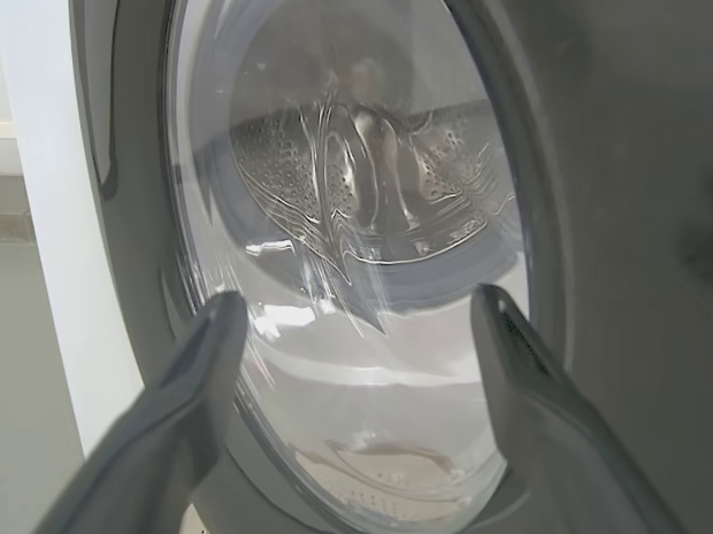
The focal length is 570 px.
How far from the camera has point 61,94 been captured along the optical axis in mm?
396

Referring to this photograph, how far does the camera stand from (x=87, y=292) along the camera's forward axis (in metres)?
0.47

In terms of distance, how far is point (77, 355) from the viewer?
0.50 meters

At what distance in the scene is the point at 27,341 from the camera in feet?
3.03

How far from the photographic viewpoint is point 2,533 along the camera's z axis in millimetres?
632

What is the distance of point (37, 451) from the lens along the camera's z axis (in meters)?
0.73

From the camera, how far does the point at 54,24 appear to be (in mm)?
372
